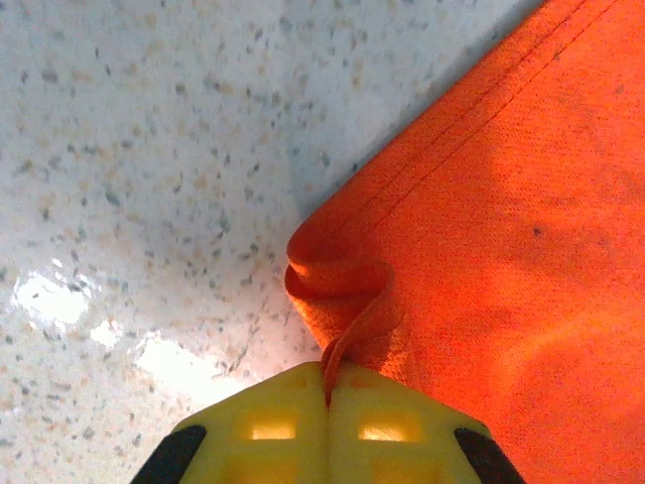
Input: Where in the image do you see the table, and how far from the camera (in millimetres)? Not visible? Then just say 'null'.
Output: <152, 151>, 98 mm
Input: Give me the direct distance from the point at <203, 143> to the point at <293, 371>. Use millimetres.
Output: 60
